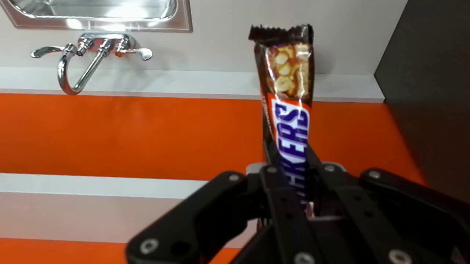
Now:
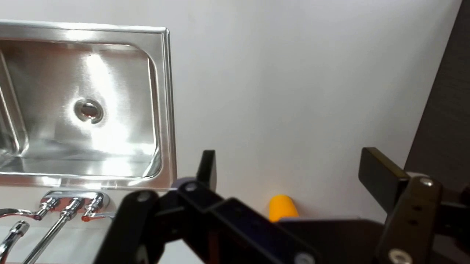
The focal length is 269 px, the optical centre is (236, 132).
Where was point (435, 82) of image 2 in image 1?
out of view
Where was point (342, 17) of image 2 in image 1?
out of view
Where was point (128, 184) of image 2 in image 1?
[148, 25]
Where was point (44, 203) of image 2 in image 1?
[82, 42]
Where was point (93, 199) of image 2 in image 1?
[121, 39]
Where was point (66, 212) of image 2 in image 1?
[101, 49]
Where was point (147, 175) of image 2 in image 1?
[165, 16]
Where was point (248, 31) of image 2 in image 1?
out of view
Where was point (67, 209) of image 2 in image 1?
[101, 47]
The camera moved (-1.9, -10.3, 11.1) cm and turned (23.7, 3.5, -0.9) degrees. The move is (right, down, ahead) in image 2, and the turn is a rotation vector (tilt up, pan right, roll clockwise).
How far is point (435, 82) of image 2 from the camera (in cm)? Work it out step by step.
Match in image 1: out of view, so can't triangulate
Depth ≈ 53.0 cm
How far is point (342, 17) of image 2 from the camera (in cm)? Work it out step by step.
Match in image 1: out of view, so can't triangulate
Depth ≈ 48.4 cm
